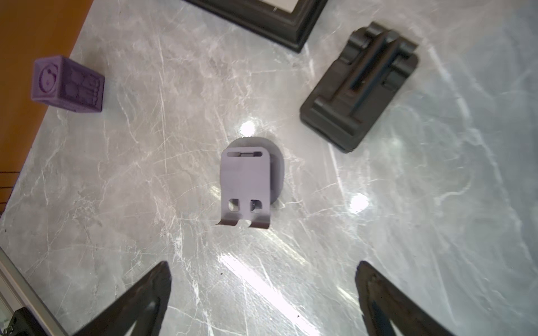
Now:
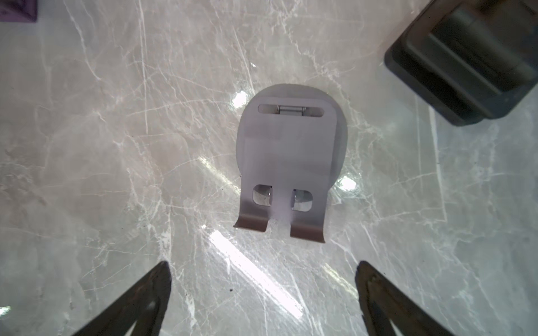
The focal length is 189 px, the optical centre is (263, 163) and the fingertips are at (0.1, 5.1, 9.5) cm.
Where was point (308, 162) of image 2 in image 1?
[257, 183]
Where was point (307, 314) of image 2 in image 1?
[271, 286]
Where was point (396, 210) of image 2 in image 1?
[318, 208]
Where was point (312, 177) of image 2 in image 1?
[260, 191]
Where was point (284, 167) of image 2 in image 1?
[244, 187]
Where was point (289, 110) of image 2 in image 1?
[246, 153]
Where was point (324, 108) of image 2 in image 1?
[263, 151]
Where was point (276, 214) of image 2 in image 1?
[243, 216]
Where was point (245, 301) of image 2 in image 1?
[231, 281]
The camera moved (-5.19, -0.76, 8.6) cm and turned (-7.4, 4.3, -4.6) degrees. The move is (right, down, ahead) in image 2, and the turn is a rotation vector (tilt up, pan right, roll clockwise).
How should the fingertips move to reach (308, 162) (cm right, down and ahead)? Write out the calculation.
Match in image 1: (257, 183)
Lens distortion: small
With the camera's turn undone = (257, 183) rotated by (7.4, -4.3, 4.6) degrees = (242, 157)
Disparity in x = 242 - 308 = -66 px
Pixels from centre = 242 - 263 = -21 px
Depth = (focal length · move right - pixels from centre · move ahead) / disparity = (189 · (-5.19) - (-21) · 8.6) / (-66) = (-980.91 - (-180.6)) / (-66) = -800.31 / (-66) = 12.1 cm
Right of the camera = (x - centre x) · depth / focal length = (308 - 263) · 12.1 / 189 = 2.9 cm
Down from the camera = (y - centre y) · depth / focal length = (162 - 163) · 12.1 / 189 = -0.1 cm
From the fingertips = (right, down, depth) - fingertips = (2.9, -0.1, 12.1) - (0.1, 5.1, 9.5) = (2.8, -5.2, 2.6) cm
Between the fingers? no
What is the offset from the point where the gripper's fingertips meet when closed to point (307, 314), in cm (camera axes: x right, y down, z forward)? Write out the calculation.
Match in image 1: (271, 286)
Lens distortion: small
With the camera's turn undone = (271, 286) rotated by (7.4, -4.3, 4.6) degrees = (248, 254)
Disparity in y = 254 - 314 = -60 px
Pixels from centre = 254 - 163 = 91 px
Depth = (focal length · move down - pixels from centre · move ahead) / disparity = (189 · (-0.76) - 91 · 8.6) / (-60) = (-143.64 - 782.6) / (-60) = -926.24 / (-60) = 15.4 cm
Right of the camera ≈ 3.7 cm
Down from the camera ≈ 11.5 cm
From the fingertips = (right, down, depth) - fingertips = (3.7, 11.5, 15.4) - (0.1, 5.1, 9.5) = (3.6, 6.4, 5.9) cm
Between the fingers? no
